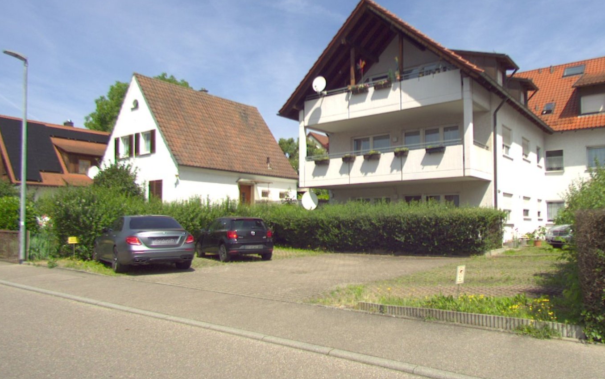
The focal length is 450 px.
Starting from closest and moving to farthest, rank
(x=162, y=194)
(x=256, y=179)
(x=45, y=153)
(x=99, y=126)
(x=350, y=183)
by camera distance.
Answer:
(x=350, y=183), (x=162, y=194), (x=256, y=179), (x=45, y=153), (x=99, y=126)

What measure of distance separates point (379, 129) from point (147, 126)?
508 inches

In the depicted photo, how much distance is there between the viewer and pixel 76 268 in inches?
497

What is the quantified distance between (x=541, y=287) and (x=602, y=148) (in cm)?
1921

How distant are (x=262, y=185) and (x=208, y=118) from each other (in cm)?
517

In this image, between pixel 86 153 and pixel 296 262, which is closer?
pixel 296 262

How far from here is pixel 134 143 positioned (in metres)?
26.1

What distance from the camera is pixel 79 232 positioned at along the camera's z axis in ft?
48.3

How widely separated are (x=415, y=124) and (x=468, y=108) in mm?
3958

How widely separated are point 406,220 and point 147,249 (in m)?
8.46

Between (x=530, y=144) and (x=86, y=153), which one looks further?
(x=86, y=153)

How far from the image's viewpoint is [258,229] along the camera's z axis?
14465 mm

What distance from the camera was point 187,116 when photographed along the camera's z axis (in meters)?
26.9

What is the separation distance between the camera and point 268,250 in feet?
46.3

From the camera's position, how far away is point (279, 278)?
10.9 metres

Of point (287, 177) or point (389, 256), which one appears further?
point (287, 177)

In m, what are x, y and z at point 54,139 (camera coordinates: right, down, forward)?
(-21.19, -4.17, 40.82)

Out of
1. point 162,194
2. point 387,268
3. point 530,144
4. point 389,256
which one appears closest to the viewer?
point 387,268

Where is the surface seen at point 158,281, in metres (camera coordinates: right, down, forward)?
(-3.14, 1.96, 10.08)

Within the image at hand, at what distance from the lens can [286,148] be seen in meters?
42.7

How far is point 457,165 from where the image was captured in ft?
50.9

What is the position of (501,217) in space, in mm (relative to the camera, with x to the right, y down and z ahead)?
(6807, 934, 14590)

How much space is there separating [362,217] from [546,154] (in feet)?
46.4
